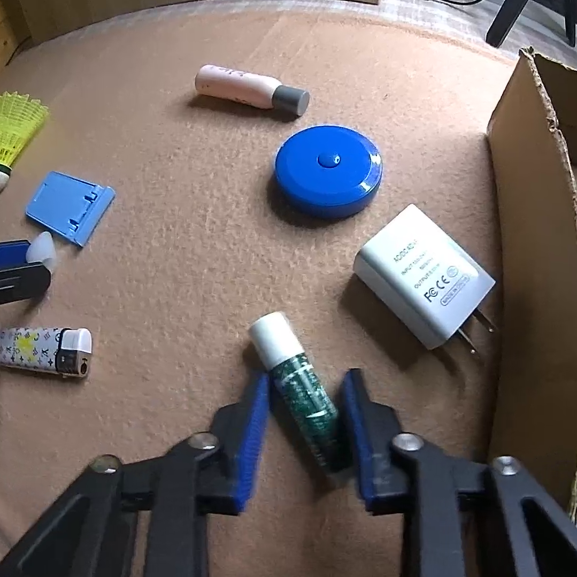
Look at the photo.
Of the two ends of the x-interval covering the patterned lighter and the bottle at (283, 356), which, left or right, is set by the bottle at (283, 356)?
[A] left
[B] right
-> [B] right
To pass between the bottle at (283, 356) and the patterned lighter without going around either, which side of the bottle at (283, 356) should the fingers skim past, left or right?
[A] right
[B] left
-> [B] left
